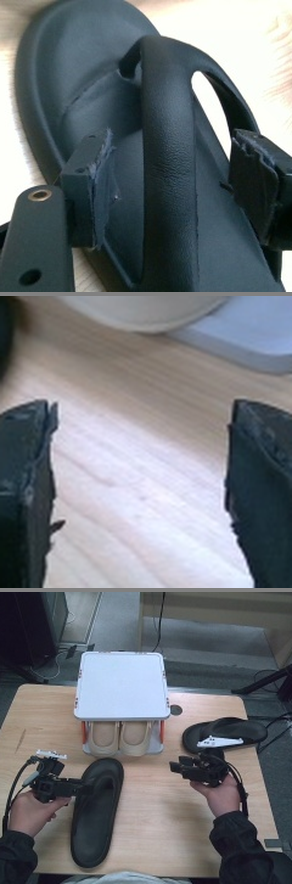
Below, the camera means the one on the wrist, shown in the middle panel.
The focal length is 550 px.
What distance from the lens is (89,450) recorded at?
22.9 cm

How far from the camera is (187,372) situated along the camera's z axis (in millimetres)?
239

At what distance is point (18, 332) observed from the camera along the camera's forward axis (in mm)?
274

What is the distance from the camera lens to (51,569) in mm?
207

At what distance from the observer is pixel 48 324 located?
27.2cm

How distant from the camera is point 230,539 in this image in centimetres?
19.9

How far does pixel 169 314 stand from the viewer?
0.225 metres

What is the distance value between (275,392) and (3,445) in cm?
16.0

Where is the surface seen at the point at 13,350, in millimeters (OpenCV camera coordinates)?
(-67, -46, 269)

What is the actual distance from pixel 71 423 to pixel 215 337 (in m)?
0.071

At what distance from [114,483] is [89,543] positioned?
2.6 centimetres

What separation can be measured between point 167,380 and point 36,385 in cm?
6.3

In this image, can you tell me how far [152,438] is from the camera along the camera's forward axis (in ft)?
0.742

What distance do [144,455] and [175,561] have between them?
0.045 metres

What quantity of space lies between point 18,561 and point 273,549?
3.9 centimetres

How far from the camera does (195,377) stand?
236 millimetres

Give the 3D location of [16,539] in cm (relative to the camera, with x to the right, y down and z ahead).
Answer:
(-1.8, 1.3, 7.3)

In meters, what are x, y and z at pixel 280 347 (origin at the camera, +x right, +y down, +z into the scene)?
(0.053, -0.038, 0.220)
